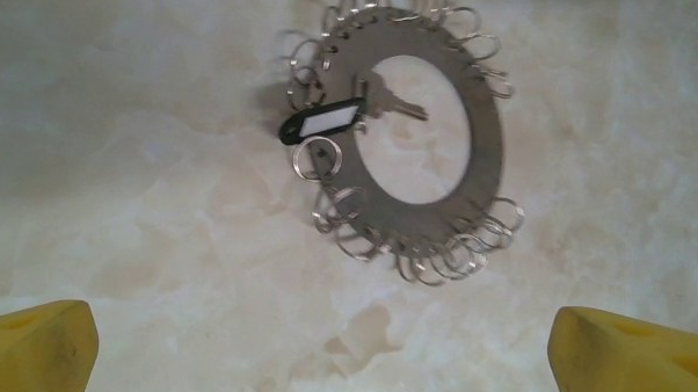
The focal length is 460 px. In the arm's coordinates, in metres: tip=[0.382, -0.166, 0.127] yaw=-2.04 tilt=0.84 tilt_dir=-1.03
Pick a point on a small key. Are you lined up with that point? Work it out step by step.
Small key: pixel (382, 99)
Going straight down, the gripper lands at: (186, 295)
Gap right in the image ~ 0.097 m
Gap up in the image ~ 0.101 m
Image right, in the arm's axes = (cos(yaw), sin(yaw)) = (cos(-2.04), sin(-2.04)) = (-0.452, -0.892)
Image up, in the arm's axes = (-sin(yaw), cos(yaw)) = (0.892, -0.452)
Move = gap right * image right + gap up * image up = 0.097 * (-0.452, -0.892) + 0.101 * (0.892, -0.452) = (0.046, -0.132) m
New position = tip + move = (0.382, -0.166) + (0.046, -0.132) = (0.428, -0.298) m
Distance to move = sqrt(0.046**2 + (-0.132)**2) = 0.140 m
Lined up (within 0.02 m)? 0.140 >= 0.02, so no
